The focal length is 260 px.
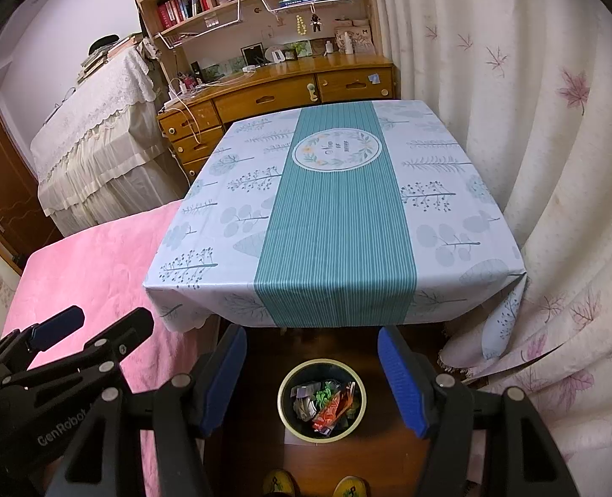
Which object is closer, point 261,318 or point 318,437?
point 261,318

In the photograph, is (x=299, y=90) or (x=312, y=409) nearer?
(x=312, y=409)

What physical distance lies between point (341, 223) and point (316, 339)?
2.186 ft

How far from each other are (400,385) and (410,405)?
0.012m

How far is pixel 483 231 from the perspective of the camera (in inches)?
13.49

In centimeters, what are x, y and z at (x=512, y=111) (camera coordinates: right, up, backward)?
(36.4, 25.2, -30.4)

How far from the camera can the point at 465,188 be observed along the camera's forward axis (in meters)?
0.408

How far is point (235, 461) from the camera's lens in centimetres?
68.0

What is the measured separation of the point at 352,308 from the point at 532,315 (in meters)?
0.363

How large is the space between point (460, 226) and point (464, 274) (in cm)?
9.0

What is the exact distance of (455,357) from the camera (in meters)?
0.618

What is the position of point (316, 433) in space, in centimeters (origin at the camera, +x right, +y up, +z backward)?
(2.7, -53.7, -61.8)

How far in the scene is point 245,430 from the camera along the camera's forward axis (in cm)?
75.9

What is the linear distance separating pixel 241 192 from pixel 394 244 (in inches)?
12.71

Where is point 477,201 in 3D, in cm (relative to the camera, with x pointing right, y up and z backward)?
(30.3, 8.7, -38.3)

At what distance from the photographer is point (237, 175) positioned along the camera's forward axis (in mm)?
570

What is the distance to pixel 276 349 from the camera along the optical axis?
37.48 inches

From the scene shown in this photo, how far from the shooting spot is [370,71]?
911 mm

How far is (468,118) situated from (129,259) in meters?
1.042

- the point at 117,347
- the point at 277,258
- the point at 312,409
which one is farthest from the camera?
the point at 312,409

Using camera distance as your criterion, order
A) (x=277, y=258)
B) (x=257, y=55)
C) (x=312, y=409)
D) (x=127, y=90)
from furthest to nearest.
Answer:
(x=257, y=55)
(x=127, y=90)
(x=312, y=409)
(x=277, y=258)

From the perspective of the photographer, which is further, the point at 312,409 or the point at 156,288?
the point at 312,409

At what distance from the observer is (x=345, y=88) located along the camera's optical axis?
0.984 m
